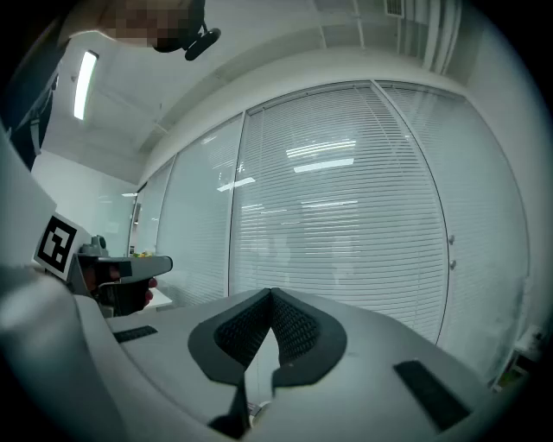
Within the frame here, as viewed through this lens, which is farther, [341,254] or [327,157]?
[327,157]

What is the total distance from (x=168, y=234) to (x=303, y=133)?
1210mm

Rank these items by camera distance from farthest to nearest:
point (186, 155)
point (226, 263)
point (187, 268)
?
1. point (186, 155)
2. point (187, 268)
3. point (226, 263)

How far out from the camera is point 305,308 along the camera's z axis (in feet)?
0.213

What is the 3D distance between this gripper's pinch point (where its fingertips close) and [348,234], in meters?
0.417

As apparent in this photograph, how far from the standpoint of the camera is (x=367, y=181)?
0.434m

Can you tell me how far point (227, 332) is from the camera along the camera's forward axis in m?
0.053

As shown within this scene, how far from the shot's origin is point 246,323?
67mm

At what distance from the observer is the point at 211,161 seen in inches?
32.94

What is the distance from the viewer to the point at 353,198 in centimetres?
44.6

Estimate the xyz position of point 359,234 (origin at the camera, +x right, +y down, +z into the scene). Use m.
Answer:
(0.292, 0.045, 0.414)

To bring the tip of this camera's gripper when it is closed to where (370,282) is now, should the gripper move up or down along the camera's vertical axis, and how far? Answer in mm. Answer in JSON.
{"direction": "down", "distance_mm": 156}

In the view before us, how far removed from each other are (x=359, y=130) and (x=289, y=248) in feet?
2.076

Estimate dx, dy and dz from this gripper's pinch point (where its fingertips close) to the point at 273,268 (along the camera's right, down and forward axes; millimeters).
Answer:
(-7, 138, 410)

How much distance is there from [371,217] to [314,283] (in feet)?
1.036

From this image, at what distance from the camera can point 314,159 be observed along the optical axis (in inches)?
21.31

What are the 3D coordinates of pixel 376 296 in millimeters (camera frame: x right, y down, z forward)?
(340, 257, 347)

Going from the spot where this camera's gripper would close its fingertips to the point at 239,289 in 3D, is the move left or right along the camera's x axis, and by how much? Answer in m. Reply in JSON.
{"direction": "left", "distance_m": 0.167}

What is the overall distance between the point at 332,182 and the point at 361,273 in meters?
0.357

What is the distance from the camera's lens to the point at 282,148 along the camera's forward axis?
624mm

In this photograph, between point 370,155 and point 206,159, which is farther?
point 206,159

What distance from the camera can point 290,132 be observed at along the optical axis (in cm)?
62.5

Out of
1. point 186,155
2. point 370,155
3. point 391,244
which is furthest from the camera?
point 186,155

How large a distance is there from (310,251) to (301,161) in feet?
1.321

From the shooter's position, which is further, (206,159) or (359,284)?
(206,159)

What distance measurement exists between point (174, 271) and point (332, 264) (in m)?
1.054

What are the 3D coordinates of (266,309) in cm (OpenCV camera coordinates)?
(-0.8, 6.7, 8.8)
